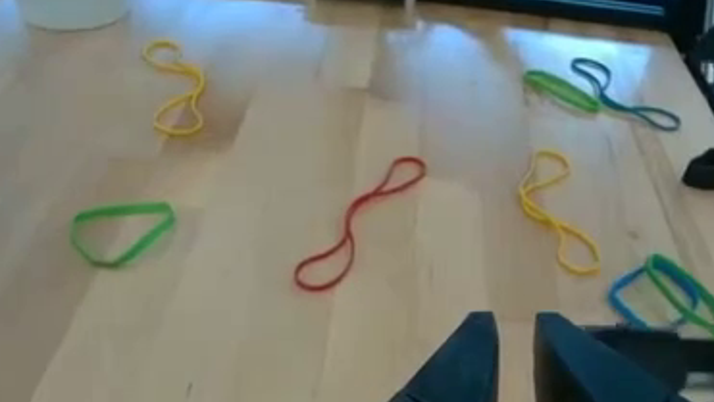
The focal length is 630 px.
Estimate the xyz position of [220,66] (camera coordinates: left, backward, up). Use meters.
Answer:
(0.117, -0.569, 0.117)

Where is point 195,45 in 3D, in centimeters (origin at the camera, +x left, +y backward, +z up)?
(14.4, -59.5, 14.1)

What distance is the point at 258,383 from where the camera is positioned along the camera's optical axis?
333 millimetres

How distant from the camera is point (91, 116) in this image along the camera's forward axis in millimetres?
504

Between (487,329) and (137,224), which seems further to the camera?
(137,224)

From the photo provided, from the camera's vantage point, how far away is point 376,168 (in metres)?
0.473

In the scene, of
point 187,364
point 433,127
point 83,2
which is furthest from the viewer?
point 83,2

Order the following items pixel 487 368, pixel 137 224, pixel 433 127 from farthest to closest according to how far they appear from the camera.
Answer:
pixel 433 127
pixel 137 224
pixel 487 368

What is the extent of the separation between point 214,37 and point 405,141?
0.739 feet

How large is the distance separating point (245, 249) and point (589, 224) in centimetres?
24.1

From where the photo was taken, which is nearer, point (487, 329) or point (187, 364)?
point (487, 329)

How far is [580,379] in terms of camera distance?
0.241 ft

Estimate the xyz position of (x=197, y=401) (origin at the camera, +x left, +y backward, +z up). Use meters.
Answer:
(0.080, -0.324, -0.102)

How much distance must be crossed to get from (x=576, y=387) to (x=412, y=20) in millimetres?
630

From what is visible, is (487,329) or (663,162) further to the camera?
(663,162)

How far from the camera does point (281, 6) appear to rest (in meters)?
0.665

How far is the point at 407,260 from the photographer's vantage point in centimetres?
40.3

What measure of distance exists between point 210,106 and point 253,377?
25.9 centimetres

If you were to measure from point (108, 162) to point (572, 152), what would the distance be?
35.3 cm

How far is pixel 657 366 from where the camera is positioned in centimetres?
16.9

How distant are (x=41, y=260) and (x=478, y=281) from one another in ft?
0.864

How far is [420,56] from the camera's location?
60.5 centimetres

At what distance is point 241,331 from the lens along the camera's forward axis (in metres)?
0.357
